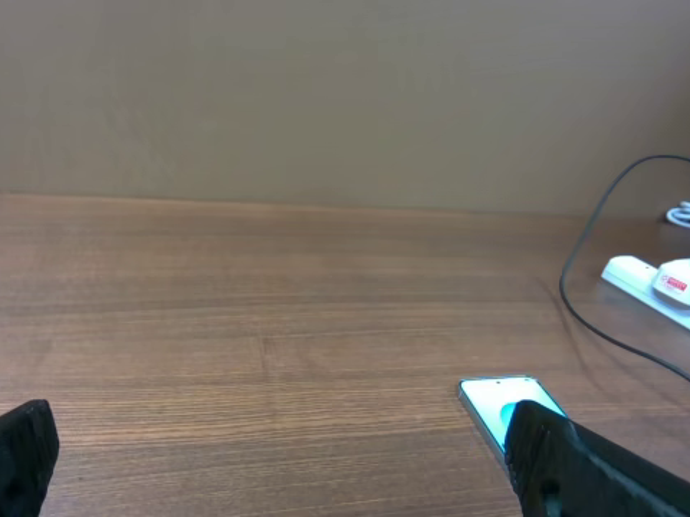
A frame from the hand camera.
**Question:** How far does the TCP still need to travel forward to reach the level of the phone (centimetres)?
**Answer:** 19.6

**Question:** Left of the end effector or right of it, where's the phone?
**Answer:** right

